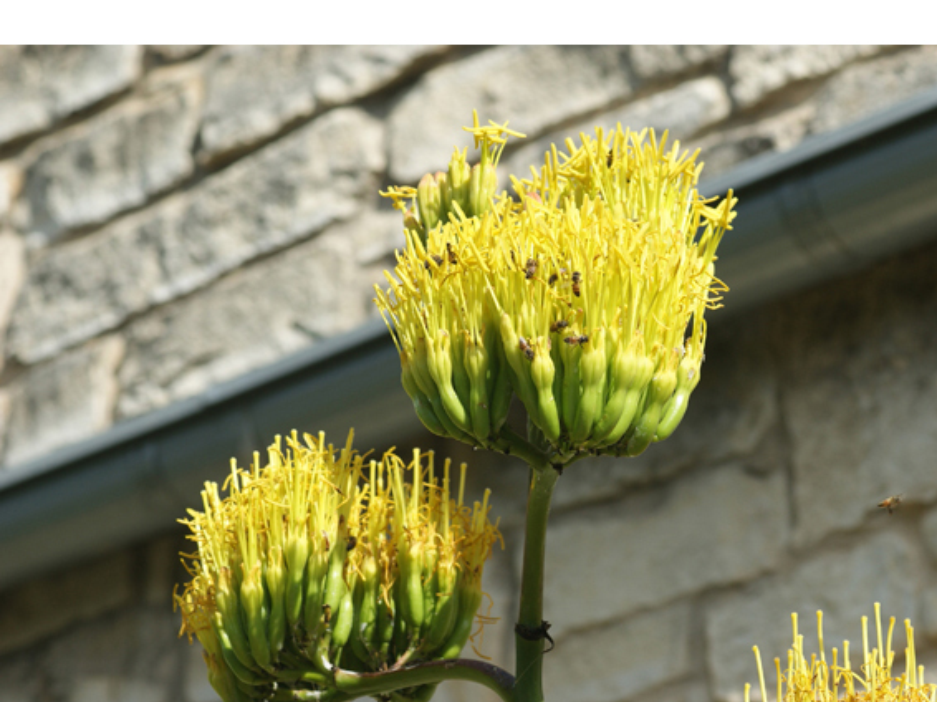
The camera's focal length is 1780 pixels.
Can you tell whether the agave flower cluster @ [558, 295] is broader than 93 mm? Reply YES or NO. YES
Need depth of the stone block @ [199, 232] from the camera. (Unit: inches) About 86.6 in.
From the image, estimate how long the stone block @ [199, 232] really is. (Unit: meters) I make the stone block @ [199, 232] about 0.516 m.
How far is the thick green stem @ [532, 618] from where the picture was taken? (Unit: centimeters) 88.9 cm.
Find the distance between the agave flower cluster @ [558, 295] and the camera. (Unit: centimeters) Looks like 83.7 cm.
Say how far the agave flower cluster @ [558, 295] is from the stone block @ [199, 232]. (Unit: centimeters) Looks like 143.4 cm.
